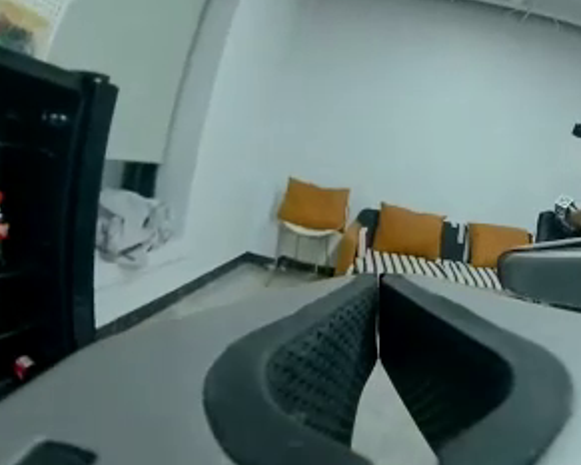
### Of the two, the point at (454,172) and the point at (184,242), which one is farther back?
the point at (454,172)

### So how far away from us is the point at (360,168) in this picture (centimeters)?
245 centimetres

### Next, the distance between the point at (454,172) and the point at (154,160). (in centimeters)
219 centimetres

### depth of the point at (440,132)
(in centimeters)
220 centimetres

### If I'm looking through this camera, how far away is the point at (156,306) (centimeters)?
174 centimetres

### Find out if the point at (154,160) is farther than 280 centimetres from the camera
no

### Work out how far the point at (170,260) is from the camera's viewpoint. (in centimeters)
177 centimetres

